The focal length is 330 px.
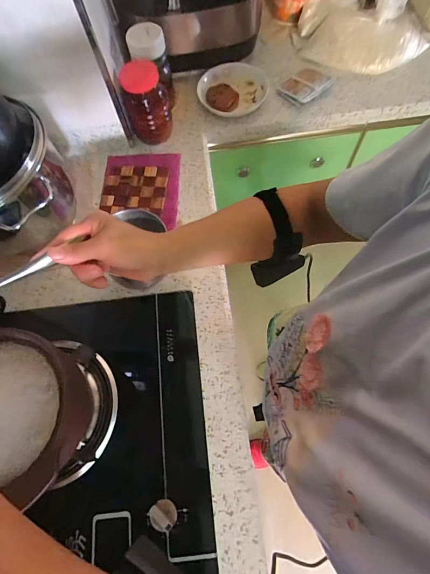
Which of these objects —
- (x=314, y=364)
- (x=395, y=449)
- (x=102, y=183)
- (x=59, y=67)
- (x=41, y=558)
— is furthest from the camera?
(x=102, y=183)

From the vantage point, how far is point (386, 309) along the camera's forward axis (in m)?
0.24

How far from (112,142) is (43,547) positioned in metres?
0.74

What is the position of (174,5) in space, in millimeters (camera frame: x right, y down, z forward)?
(-87, -605, 711)

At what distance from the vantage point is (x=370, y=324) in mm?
255

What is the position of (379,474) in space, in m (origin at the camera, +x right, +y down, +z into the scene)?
(0.105, 0.119, 0.214)

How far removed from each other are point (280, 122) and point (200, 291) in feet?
1.52

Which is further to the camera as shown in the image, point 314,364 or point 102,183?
point 102,183

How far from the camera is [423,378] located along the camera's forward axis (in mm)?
192

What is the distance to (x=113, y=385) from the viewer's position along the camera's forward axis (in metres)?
0.60

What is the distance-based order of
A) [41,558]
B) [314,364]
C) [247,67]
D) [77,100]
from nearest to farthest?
[41,558], [314,364], [77,100], [247,67]

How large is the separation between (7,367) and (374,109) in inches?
35.56

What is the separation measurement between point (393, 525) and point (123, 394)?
48.3 cm

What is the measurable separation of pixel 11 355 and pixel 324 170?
2.922ft

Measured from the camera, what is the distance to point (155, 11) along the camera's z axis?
72.1 cm

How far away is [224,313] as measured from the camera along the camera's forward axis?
62.7cm

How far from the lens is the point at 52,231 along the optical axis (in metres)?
0.67

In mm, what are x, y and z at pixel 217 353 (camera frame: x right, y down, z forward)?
(5, 119, 598)

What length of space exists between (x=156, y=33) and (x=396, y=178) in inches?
25.34

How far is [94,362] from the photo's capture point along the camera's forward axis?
1.967 feet

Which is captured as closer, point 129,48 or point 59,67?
point 59,67

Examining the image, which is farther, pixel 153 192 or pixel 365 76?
pixel 365 76

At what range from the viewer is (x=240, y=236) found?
1.240ft
